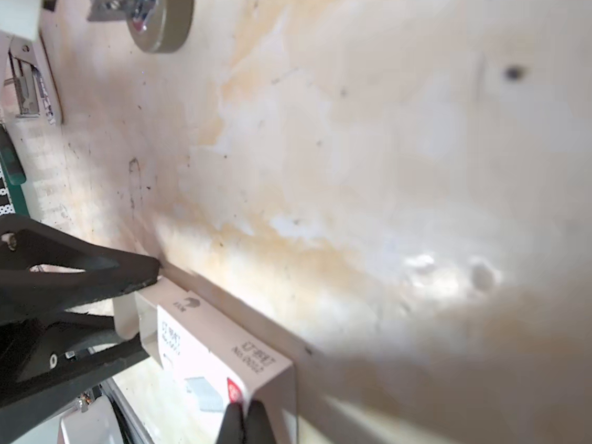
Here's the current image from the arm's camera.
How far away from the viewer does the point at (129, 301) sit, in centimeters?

14.1 centimeters

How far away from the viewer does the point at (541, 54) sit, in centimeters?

4.6 centimeters

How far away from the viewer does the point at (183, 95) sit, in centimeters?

10.0 centimeters

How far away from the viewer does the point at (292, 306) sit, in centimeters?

9.0 centimeters

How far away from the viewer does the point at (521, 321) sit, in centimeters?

5.5 centimeters

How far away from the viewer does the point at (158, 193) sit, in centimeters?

13.1 centimeters

